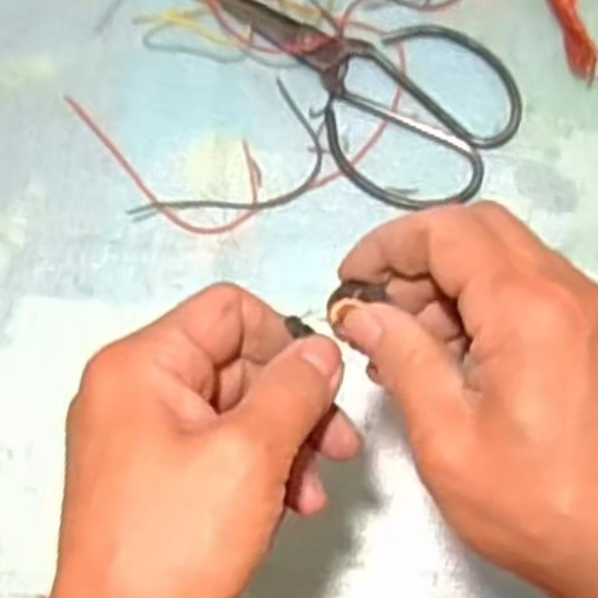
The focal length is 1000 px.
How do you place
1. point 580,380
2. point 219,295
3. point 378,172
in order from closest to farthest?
point 580,380 < point 219,295 < point 378,172

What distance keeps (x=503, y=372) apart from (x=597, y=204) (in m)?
0.272

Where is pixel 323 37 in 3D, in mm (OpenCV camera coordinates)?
(14, -140, 538)

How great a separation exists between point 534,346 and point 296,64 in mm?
316

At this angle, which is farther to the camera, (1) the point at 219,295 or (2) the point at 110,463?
(1) the point at 219,295

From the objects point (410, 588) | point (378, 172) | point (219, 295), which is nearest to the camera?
point (219, 295)

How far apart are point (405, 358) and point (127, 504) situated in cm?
9.0

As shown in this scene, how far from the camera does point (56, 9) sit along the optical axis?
1.856ft

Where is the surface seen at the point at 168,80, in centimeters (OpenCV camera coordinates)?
(-6.9, -11.8, 55.1)

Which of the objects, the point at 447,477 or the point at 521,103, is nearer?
the point at 447,477

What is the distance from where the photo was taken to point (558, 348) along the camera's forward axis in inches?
10.27

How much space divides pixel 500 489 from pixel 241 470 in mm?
69

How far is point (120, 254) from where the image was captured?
52.8cm

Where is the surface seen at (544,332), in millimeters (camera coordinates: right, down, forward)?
(66, 9, 262)

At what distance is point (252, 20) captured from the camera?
0.550 metres

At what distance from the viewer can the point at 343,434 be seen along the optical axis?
0.318 metres

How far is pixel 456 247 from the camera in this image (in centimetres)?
28.4

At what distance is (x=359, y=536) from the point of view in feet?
1.548

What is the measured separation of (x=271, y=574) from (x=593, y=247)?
229mm

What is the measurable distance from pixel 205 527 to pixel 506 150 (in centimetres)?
32.3

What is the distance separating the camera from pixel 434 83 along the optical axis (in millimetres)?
533

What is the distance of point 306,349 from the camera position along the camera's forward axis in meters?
0.306

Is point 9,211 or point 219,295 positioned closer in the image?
point 219,295
